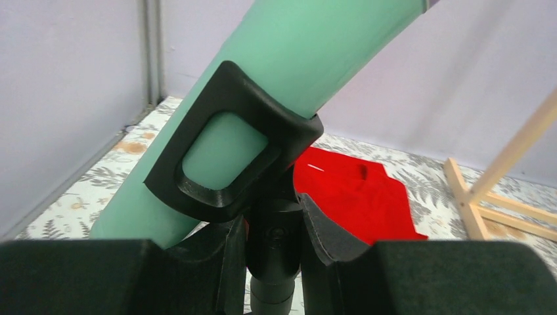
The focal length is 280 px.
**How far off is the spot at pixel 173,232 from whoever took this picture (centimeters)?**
~9.5 cm.

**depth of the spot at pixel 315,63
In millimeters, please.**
~66 mm.

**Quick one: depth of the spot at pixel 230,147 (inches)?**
~3.0 in.

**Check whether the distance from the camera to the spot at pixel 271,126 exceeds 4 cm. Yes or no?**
Yes.

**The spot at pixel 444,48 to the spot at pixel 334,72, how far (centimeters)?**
~53.7 cm.

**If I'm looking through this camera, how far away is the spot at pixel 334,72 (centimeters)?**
~6.9 cm.

